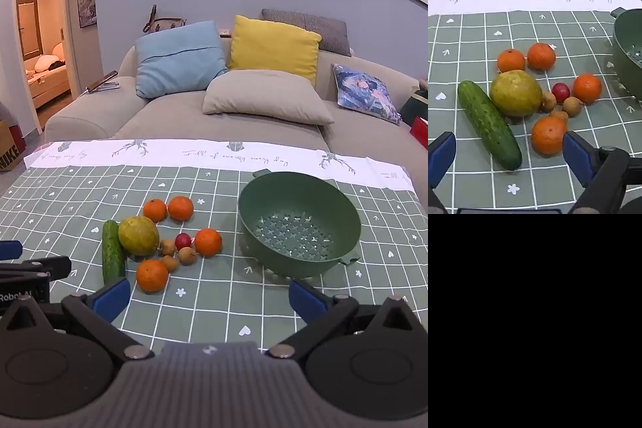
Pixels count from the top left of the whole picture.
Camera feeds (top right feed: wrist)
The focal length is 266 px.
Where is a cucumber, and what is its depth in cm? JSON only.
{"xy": [489, 123], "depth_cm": 31.5}
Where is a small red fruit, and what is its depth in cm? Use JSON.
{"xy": [560, 91], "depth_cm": 37.3}
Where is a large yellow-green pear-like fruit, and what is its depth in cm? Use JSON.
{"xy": [515, 93], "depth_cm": 32.3}
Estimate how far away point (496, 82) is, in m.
0.335
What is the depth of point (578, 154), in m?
0.117
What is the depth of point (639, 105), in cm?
37.6
